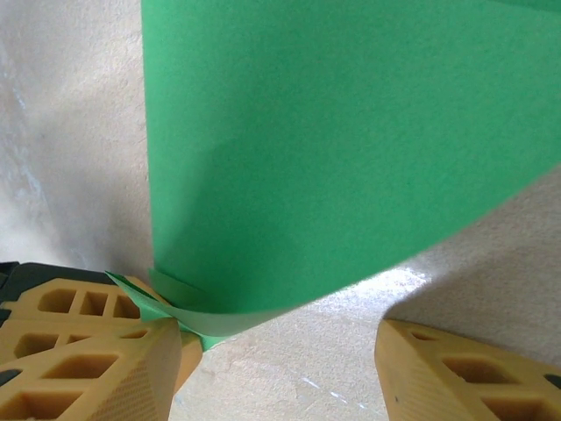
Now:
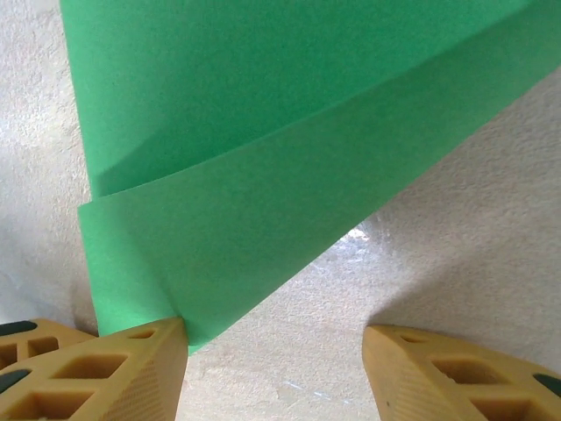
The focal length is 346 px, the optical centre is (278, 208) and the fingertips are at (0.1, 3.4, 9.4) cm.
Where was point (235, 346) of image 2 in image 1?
[259, 335]
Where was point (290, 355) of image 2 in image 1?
[309, 348]
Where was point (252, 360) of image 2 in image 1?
[274, 353]
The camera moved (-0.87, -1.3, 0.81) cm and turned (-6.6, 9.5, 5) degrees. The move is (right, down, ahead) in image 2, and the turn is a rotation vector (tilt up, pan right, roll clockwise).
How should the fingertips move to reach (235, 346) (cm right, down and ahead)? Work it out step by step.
Match in image 1: (259, 335)
Lens distortion: small
With the camera's turn undone = (259, 335) rotated by (6.6, -9.5, -5) degrees = (212, 297)
Disparity in y = 297 - 346 = -49 px
Pixels from centre = 297 - 208 = 89 px
Depth = (focal length × move down - pixels from centre × move ahead) / disparity = (346 × (-1.3) - 89 × 0.81) / (-49) = (-449.8 - 72.09) / (-49) = -521.89 / (-49) = 10.7 cm
Right of the camera = (x - centre x) × depth / focal length = (235 - 278) × 10.7 / 346 = -1.3 cm
Down from the camera = (y - centre y) × depth / focal length = (346 - 208) × 10.7 / 346 = 4.3 cm
Offset = (right, down, depth) - fingertips = (-1.3, 4.3, 10.7) - (0.1, 3.4, 9.4) = (-1.4, 0.9, 1.3) cm
Between the fingers? maybe
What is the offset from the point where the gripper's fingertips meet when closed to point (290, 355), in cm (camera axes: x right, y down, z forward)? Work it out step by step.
Match in image 1: (309, 348)
Lens distortion: small
With the camera's turn undone = (309, 348) rotated by (6.6, -9.5, -5) degrees = (261, 302)
Disparity in y = 302 - 355 = -53 px
Pixels from centre = 302 - 208 = 94 px
Depth = (focal length × move down - pixels from centre × move ahead) / disparity = (346 × (-1.3) - 94 × 0.81) / (-53) = (-449.8 - 76.14) / (-53) = -525.94 / (-53) = 9.9 cm
Right of the camera = (x - centre x) × depth / focal length = (290 - 278) × 9.9 / 346 = 0.3 cm
Down from the camera = (y - centre y) × depth / focal length = (355 - 208) × 9.9 / 346 = 4.2 cm
Offset = (right, down, depth) - fingertips = (0.3, 4.2, 9.9) - (0.1, 3.4, 9.4) = (0.2, 0.8, 0.5) cm
Between the fingers? maybe
